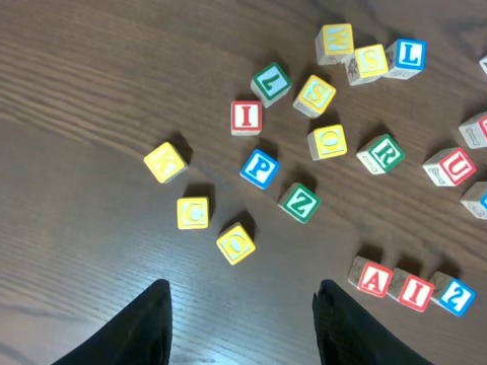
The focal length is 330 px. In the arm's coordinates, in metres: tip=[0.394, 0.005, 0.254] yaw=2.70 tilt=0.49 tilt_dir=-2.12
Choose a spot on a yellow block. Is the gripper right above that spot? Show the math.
Yellow block: pixel (234, 242)
Going straight down, the gripper lands at: (225, 222)
Gap right in the image ≈ 0.009 m
Gap up in the image ≈ -0.018 m
Image right, in the arm's axes = (cos(yaw), sin(yaw)) = (cos(2.70), sin(2.70)) = (-0.904, 0.427)
Image up, in the arm's axes = (-sin(yaw), cos(yaw)) = (-0.427, -0.904)
Move = gap right × image right + gap up × image up = 0.009 × (-0.904, 0.427) + (-0.018) × (-0.427, -0.904) = (0.000, 0.020) m
Target = tip + move = (0.394, 0.005) + (0.000, 0.020) = (0.394, 0.025) m
Distance to move = √(0.000² + 0.020²) = 0.02000 m
Lined up (within 0.02 m)? 0.02000 ≥ 0.02, so no
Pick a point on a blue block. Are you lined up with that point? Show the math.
Blue block: pixel (260, 170)
Going straight down, the gripper lands at: (225, 222)
Gap right in the image ≈ 0.034 m
Gap up in the image ≈ 0.054 m
Image right, in the arm's axes = (cos(yaw), sin(yaw)) = (cos(2.70), sin(2.70)) = (-0.904, 0.427)
Image up, in the arm's axes = (-sin(yaw), cos(yaw)) = (-0.427, -0.904)
Move = gap right × image right + gap up × image up = 0.034 × (-0.904, 0.427) + 0.054 × (-0.427, -0.904) = (-0.054, -0.034) m
Target = tip + move = (0.394, 0.005) + (-0.054, -0.034) = (0.340, -0.029) m
Distance to move = √((-0.054)² + (-0.034)²) = 0.064 m
Lined up (within 0.02 m)? 0.064 ≥ 0.02, so no
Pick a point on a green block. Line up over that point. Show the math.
Green block: pixel (300, 202)
Going straight down, the gripper lands at: (225, 222)
Gap right in the image ≈ 0.075 m
Gap up in the image ≈ 0.023 m
Image right, in the arm's axes = (cos(yaw), sin(yaw)) = (cos(2.70), sin(2.70)) = (-0.904, 0.427)
Image up, in the arm's axes = (-sin(yaw), cos(yaw)) = (-0.427, -0.904)
Move = gap right × image right + gap up × image up = 0.075 × (-0.904, 0.427) + 0.023 × (-0.427, -0.904) = (-0.078, 0.011) m
Target = tip + move = (0.394, 0.005) + (-0.078, 0.011) = (0.316, 0.016) m
Distance to move = √((-0.078)² + 0.011²) = 0.079 m
Already lined up (within 0.02 m)? 0.079 ≥ 0.02, so no
